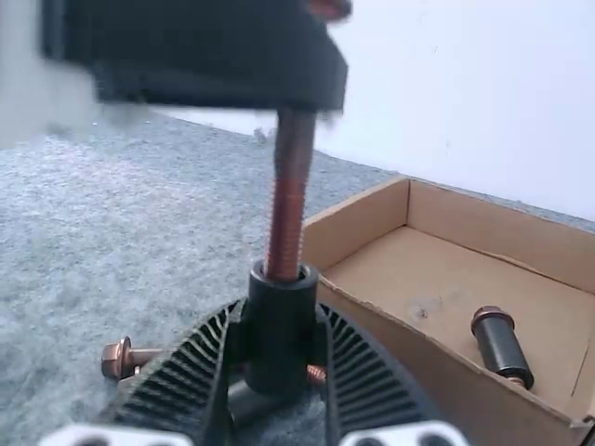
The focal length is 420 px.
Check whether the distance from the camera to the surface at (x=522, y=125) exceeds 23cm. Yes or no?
yes
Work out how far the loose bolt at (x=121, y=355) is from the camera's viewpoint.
The loose bolt at (x=121, y=355) sits about 18.0cm away.
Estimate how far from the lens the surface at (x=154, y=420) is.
7.8cm, roughly.
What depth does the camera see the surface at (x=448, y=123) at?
44.7cm, roughly.
